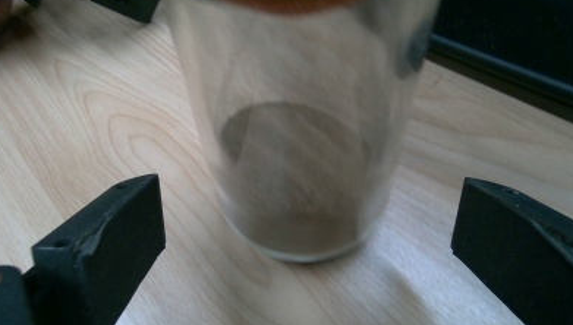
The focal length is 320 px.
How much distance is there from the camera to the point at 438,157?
0.15 metres

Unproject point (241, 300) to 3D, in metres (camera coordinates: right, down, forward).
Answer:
(-0.017, 0.051, 0.116)

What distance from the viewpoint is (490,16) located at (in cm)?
17.8

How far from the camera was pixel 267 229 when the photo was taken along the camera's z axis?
0.11 m

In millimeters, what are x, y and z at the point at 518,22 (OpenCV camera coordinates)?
(124, -75, 174)

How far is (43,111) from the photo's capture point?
0.557 feet

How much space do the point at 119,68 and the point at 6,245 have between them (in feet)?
0.36

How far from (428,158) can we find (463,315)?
66 mm

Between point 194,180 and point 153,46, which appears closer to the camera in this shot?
point 194,180

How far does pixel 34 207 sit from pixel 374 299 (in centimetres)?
15.0

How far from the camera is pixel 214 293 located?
118mm

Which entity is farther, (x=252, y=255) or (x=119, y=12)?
(x=119, y=12)

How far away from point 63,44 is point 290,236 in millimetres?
201

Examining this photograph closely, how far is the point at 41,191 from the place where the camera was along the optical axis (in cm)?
14.3

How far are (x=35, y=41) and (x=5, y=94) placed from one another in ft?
0.16

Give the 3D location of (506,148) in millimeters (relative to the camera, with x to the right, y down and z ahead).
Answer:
(100, -6, 148)

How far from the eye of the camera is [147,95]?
17.4 centimetres

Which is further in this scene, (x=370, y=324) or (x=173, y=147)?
(x=173, y=147)

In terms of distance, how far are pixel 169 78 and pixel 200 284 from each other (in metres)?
0.12

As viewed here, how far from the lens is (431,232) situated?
0.424 ft

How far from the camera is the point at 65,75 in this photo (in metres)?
0.19
